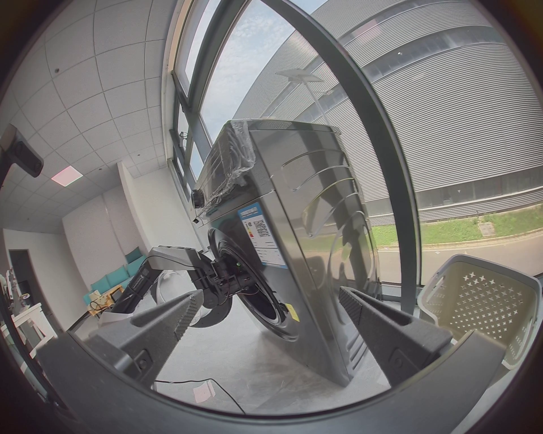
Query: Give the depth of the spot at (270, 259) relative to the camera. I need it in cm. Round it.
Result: Roughly 24 cm.
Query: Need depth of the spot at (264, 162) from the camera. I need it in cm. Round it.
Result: Roughly 21 cm from the viewpoint.
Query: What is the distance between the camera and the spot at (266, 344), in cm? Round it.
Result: Estimated at 66 cm.
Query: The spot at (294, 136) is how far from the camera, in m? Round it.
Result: Roughly 0.26 m.
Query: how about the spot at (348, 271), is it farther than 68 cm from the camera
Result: no
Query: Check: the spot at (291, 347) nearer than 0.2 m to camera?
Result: no
